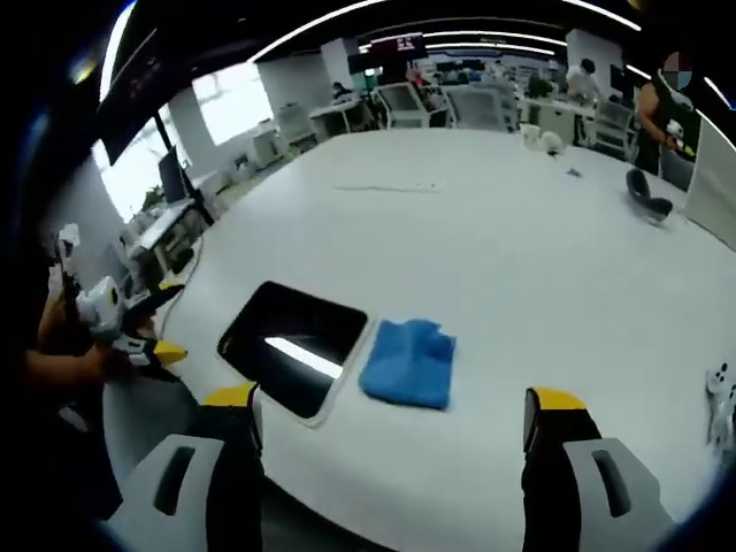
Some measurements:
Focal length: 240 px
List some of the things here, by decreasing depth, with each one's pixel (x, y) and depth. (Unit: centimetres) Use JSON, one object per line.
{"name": "office chair", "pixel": [297, 130], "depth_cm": 294.6}
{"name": "office chair", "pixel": [404, 106], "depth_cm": 173.9}
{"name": "office chair", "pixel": [474, 107], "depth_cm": 127.9}
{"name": "white cup", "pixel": [529, 132], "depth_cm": 59.2}
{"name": "black tablet", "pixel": [293, 343], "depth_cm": 30.4}
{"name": "blue cloth", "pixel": [409, 362], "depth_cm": 23.9}

